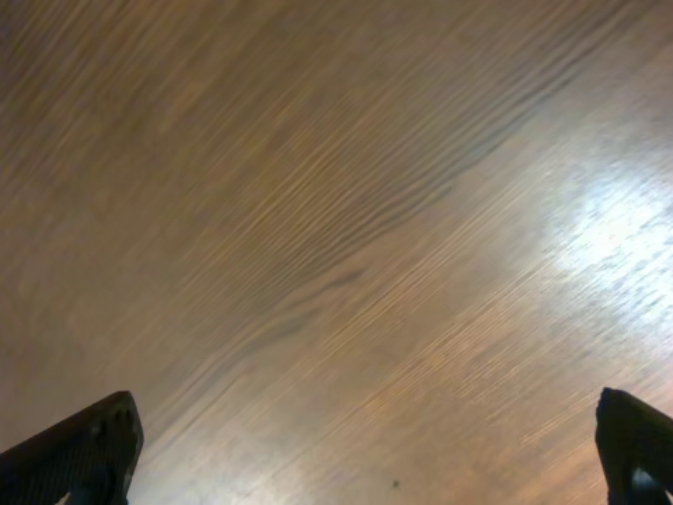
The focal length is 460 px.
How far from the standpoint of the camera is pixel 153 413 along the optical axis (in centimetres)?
31.5

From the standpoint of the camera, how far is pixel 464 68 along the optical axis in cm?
23.6

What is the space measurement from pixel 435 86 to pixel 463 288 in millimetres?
122

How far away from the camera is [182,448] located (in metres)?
0.326

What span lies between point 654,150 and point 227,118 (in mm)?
241

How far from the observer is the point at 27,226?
26.8cm

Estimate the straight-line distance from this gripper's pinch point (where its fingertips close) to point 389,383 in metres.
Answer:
0.221

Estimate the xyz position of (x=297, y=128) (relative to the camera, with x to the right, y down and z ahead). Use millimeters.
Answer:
(-21, -67, 248)

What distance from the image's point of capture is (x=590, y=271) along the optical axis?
0.278 meters

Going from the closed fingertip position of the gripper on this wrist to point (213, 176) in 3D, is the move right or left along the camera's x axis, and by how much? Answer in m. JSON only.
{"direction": "left", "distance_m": 0.072}

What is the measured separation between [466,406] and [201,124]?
0.250 m

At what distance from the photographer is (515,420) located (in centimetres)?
31.9

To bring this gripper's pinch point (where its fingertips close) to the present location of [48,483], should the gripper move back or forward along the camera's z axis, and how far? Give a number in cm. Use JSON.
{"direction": "back", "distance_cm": 2.1}

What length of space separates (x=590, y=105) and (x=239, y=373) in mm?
267

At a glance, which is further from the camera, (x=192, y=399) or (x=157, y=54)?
(x=192, y=399)

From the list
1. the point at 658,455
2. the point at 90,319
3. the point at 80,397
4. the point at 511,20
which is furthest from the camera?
the point at 80,397

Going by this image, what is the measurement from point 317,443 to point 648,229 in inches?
10.25

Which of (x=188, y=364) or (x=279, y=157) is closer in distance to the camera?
(x=279, y=157)

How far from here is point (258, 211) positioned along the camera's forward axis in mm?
264

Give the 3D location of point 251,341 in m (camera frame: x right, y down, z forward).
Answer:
(-0.054, 0.057, 0.295)

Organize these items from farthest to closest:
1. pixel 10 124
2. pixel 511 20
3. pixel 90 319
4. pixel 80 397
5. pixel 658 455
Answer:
1. pixel 80 397
2. pixel 90 319
3. pixel 10 124
4. pixel 511 20
5. pixel 658 455

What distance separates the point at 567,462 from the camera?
334 millimetres

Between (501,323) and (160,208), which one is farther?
(501,323)

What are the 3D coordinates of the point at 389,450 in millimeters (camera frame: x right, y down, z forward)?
(38, 144, 328)

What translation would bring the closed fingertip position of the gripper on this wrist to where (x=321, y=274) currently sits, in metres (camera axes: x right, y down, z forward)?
(-0.013, -0.021, 0.184)

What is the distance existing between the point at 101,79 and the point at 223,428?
231 mm

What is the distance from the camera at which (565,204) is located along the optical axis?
26.3 cm
